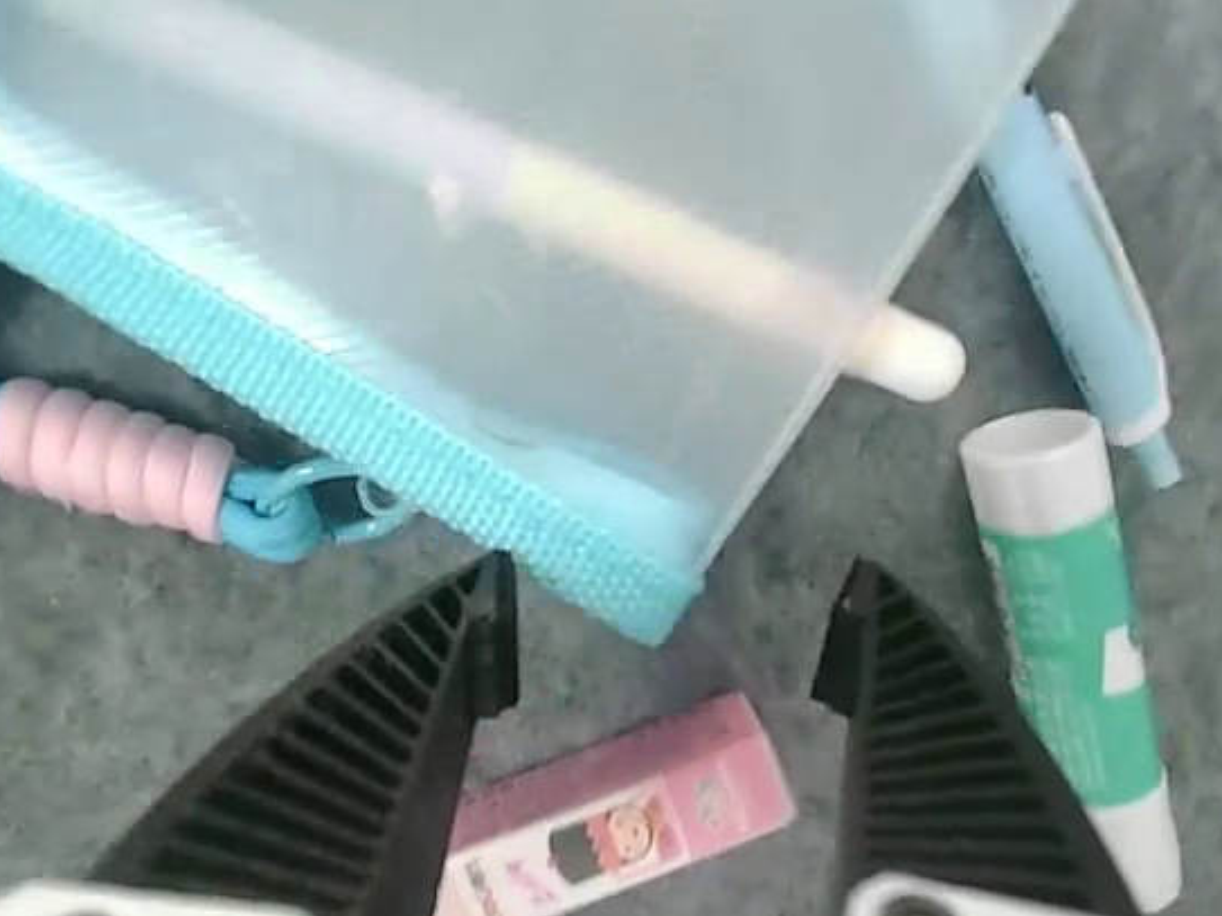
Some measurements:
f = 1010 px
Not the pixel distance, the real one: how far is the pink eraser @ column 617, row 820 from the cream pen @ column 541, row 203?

They're about 9 cm apart.

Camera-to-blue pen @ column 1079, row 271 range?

Maybe 16 cm.

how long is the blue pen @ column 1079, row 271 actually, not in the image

Around 7 cm long.

